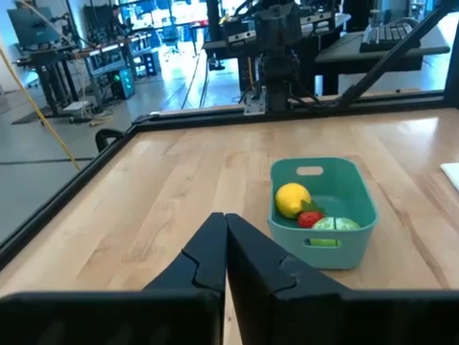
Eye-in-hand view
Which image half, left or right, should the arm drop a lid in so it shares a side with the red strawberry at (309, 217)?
Right
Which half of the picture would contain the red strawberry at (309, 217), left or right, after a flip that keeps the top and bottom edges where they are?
Left
